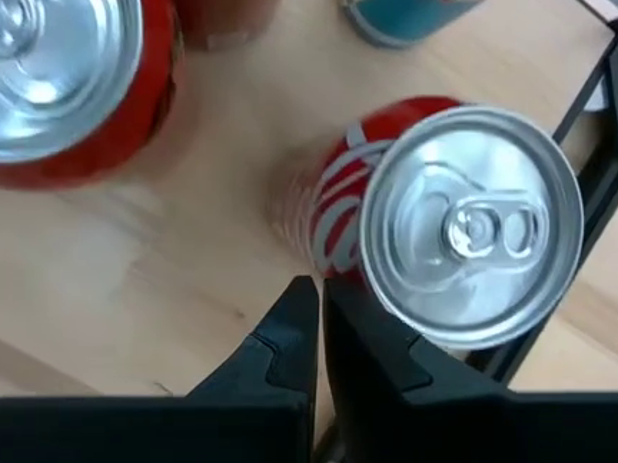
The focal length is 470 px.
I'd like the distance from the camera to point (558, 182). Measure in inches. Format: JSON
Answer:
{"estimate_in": 4.7}
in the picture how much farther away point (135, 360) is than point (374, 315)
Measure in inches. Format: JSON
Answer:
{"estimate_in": 6.8}
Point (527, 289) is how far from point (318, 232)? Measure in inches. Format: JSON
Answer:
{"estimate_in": 2.1}
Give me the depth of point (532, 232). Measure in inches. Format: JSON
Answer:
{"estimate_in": 4.6}
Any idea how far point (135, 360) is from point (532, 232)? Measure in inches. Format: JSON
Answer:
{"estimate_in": 8.7}
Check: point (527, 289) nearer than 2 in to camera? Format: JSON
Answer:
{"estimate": false}
